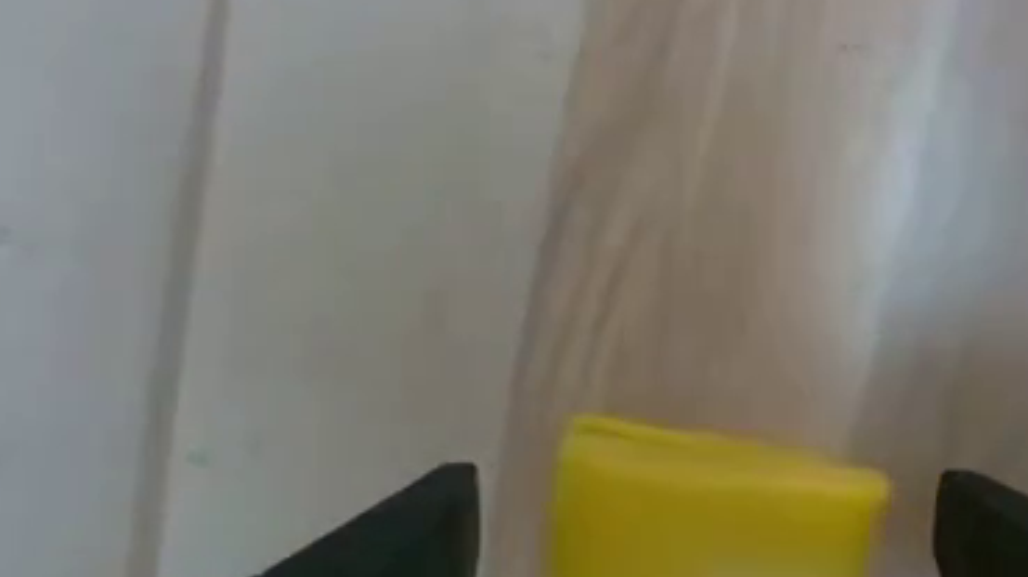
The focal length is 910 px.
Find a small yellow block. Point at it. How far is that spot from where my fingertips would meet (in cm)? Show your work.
Where the fingertips would meet: pixel (712, 503), depth ~ 10.9 cm
Small yellow block: pixel (714, 528), depth ~ 9.6 cm
Forward = object depth - fingertip depth = 9.6 - 10.9 = -1.3 cm
Right of the fingertips ~ -0.1 cm
Down from the fingertips ~ 0.0 cm
Straight-line distance = sqrt(forward**2 + right**2 + down**2) = sqrt((-1.3)**2 + (-0.1)**2 + 0.0**2) = 1.3 cm
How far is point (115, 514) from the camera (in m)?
0.12
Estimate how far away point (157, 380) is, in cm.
11.9
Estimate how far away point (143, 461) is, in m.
0.12
